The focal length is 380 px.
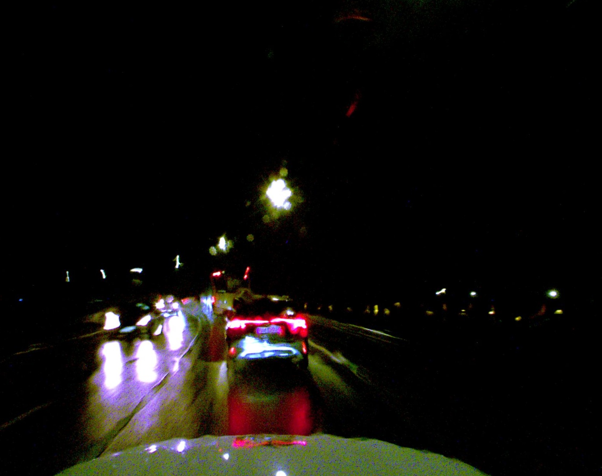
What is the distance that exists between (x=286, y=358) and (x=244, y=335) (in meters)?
0.89

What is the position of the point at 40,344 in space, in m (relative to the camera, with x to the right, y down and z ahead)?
(-8.36, 3.31, 10.99)

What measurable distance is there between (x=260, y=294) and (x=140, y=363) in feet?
12.0

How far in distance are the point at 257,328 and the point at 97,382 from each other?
298 cm

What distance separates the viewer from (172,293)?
31745mm

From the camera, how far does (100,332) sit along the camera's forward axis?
15606 millimetres

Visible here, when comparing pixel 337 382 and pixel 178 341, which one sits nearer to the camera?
pixel 337 382

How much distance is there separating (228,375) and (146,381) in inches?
58.9

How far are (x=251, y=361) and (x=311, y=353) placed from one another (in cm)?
112

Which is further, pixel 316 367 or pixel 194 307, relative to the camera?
pixel 194 307

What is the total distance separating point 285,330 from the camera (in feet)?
22.4

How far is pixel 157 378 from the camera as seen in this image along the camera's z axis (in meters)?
6.48

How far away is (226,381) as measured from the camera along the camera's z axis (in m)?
6.31

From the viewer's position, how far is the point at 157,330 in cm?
1507

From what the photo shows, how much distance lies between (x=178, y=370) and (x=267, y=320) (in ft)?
7.54

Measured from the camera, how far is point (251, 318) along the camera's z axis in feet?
22.2

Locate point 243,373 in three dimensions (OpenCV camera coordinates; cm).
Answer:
(-101, 233, 633)

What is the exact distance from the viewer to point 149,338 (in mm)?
14294

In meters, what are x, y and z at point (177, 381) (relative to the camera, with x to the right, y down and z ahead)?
(-2.17, 2.49, 6.24)

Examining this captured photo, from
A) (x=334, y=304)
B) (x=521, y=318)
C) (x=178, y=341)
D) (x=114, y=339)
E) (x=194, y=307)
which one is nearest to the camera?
(x=521, y=318)

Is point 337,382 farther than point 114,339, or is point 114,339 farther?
point 114,339

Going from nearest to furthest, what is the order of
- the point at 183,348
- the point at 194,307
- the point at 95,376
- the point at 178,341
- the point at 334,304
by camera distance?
the point at 95,376
the point at 183,348
the point at 178,341
the point at 334,304
the point at 194,307

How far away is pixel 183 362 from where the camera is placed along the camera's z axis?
8.09 meters
